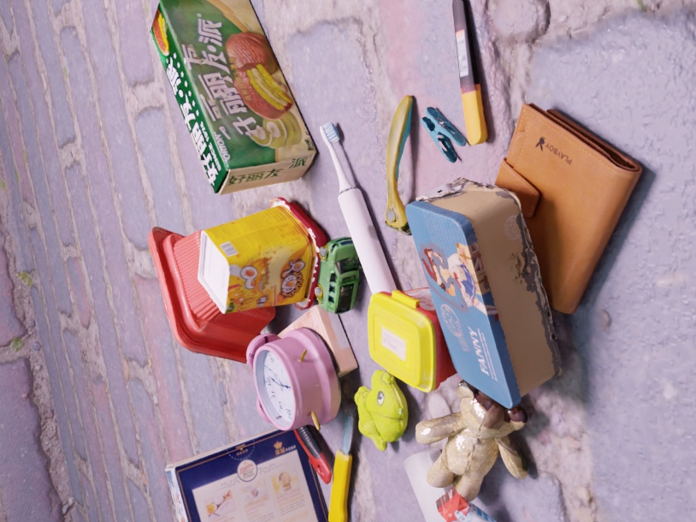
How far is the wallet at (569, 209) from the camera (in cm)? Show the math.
Edges: (626, 154), (552, 307)
Real size parallel to the image plane ≈ 12.9 cm
Size in the image = √((626 - 552)² + (307 - 154)²) = 170 px
Focal length ≈ 780 px
Depth = focal length · real size / size in the image = 780 · 12.9 / 170 = 59.2 cm
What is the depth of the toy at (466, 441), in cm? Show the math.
Edges: (466, 382), (466, 501)
Real size parallel to the image plane ≈ 10.8 cm
Size in the image = 501 - 382 = 119 px
Depth = focal length · real size / size in the image = 780 · 10.8 / 119 = 70.8 cm
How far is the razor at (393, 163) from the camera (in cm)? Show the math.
Edges: (402, 98), (397, 230)
Real size parallel to the image plane ≈ 12.6 cm
Size in the image = √((402 - 397)² + (230 - 98)²) = 132 px
Depth = focal length · real size / size in the image = 780 · 12.6 / 132 = 74.5 cm
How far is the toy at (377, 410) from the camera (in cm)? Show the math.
Edges: (381, 369), (381, 451)
Real size parallel to the image plane ≈ 8.9 cm
Size in the image = 451 - 369 = 82 px
Depth = focal length · real size / size in the image = 780 · 8.9 / 82 = 84.7 cm
